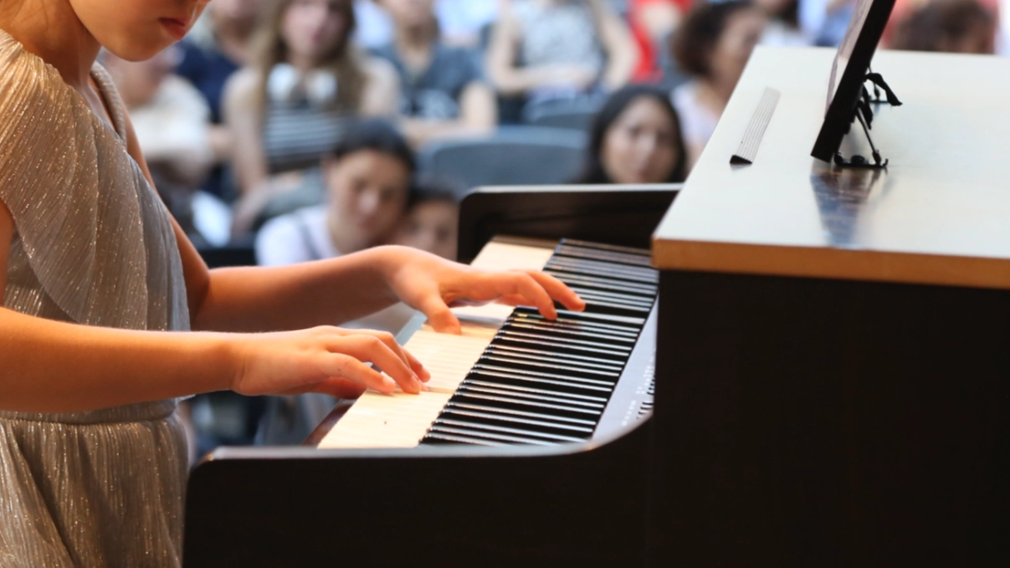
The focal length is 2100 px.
1. farther from camera: point (525, 243) or point (738, 419)?
Point (525, 243).
2. distance camera the piano keyboard
Report lengths in feet. Roughly is fine.
~7 feet.
3. distance from camera to point (602, 291) (feet)? Roughly is fine.
~8 feet.
